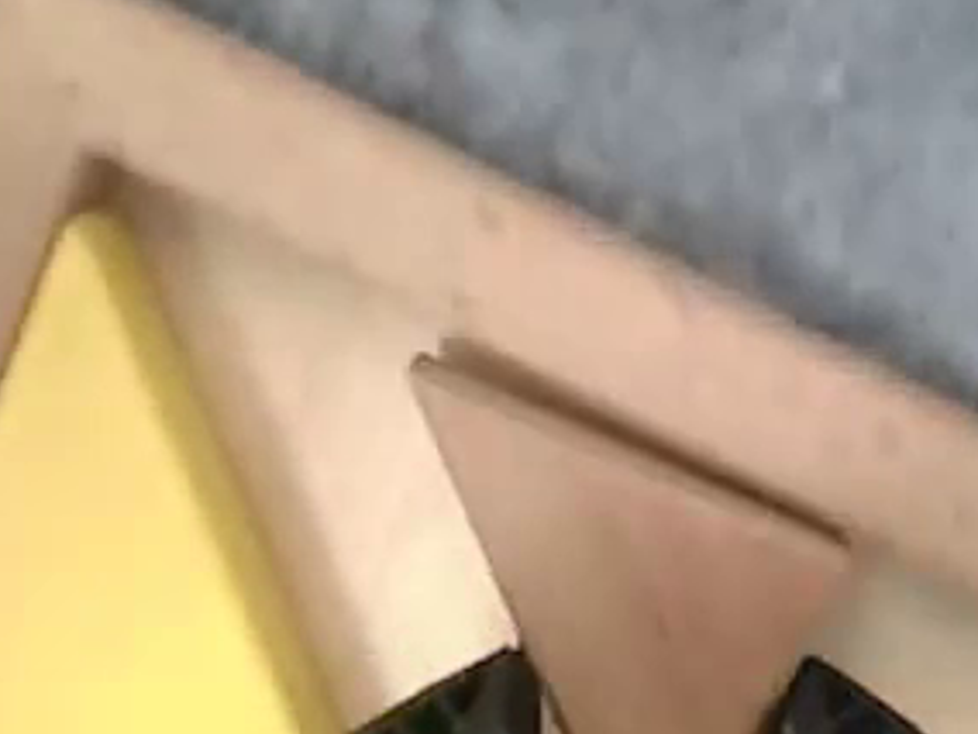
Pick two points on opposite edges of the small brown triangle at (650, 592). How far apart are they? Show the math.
Actual size ≈ 2.3 cm
Opposite edges: (528, 646), (809, 523)
Size in the image = √((809 - 528)² + (646 - 523)²) = 307 px
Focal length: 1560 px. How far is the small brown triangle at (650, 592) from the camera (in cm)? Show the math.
Depth = focal length × actual size / size in the image = 1560 × 2.3 / 307 = 11.7 cm
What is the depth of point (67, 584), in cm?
11.7
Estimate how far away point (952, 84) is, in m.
0.112
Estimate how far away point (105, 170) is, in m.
0.111
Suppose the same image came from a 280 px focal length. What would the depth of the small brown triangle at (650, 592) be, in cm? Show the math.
Depth = focal length × actual size / size in the image = 280 × 2.3 / 307 = 2.1 cm
